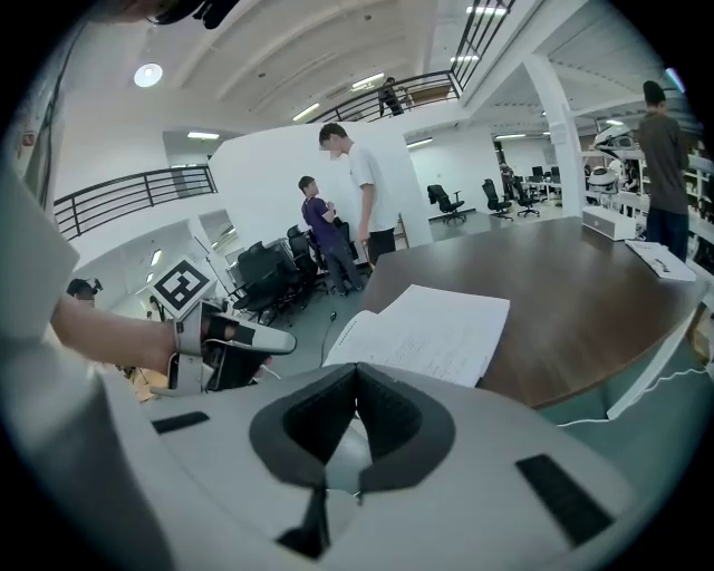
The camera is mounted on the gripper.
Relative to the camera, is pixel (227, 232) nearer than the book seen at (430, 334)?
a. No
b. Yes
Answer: a
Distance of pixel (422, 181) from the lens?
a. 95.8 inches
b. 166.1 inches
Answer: b
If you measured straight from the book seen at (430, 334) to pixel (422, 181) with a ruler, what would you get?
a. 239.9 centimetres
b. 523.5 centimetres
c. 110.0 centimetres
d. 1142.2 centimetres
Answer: b
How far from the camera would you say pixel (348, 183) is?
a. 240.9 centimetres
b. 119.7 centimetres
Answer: a
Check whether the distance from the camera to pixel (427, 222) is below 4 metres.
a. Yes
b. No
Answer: a
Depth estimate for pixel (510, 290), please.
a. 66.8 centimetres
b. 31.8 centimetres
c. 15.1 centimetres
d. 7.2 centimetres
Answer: b
